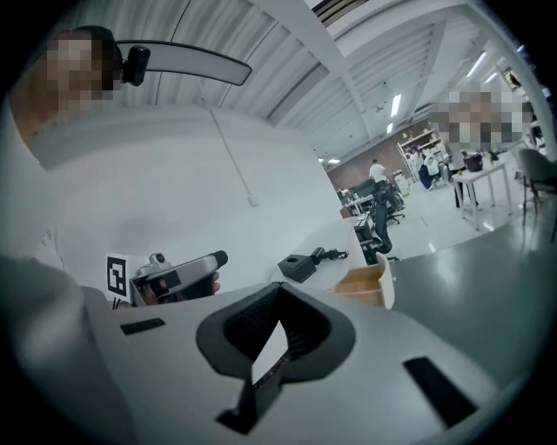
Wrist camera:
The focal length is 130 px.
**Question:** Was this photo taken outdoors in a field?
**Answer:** No, it was taken indoors in a room with white walls and ceiling lights.

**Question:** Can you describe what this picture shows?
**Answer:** A fisheye view from a gripper shows a table with a dark device and an open box on it, a person close by at the left, and a bright room with people, desks and shelves in the background.

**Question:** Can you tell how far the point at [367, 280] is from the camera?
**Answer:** Roughly 70.0cm

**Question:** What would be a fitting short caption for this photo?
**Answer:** Gripper's view of a bright workshop

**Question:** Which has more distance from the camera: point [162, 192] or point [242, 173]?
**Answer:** Point [242, 173]

